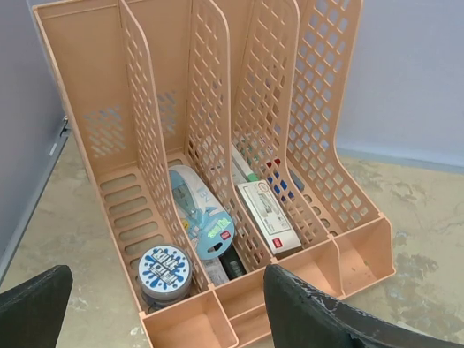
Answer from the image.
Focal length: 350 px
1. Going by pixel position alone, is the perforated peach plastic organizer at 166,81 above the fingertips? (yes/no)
Yes.
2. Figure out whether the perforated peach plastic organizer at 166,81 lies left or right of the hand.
Left.
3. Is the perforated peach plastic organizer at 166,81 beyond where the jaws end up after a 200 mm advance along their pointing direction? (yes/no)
Yes.
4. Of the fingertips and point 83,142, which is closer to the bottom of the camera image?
The fingertips.
